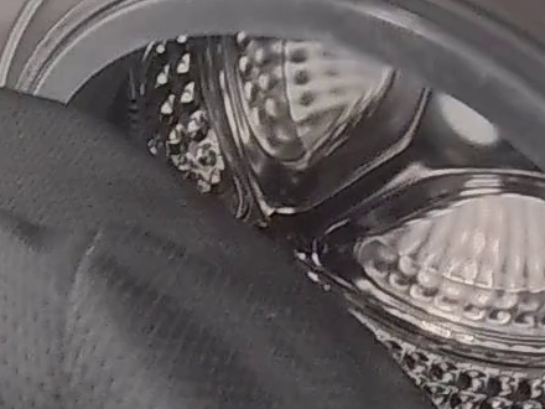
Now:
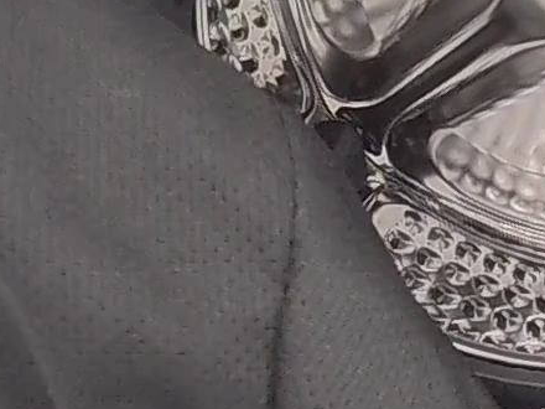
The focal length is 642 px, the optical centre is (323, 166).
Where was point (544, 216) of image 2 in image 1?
[463, 314]
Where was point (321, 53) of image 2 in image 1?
[256, 162]
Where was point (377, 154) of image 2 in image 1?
[309, 255]
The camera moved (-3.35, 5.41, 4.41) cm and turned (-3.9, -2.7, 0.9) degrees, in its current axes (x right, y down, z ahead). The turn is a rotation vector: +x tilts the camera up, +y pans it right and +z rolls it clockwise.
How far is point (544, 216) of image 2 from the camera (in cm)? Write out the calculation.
Match in image 1: (463, 314)
Lens distortion: too large to triangulate
Depth by eye: about 50.0 cm
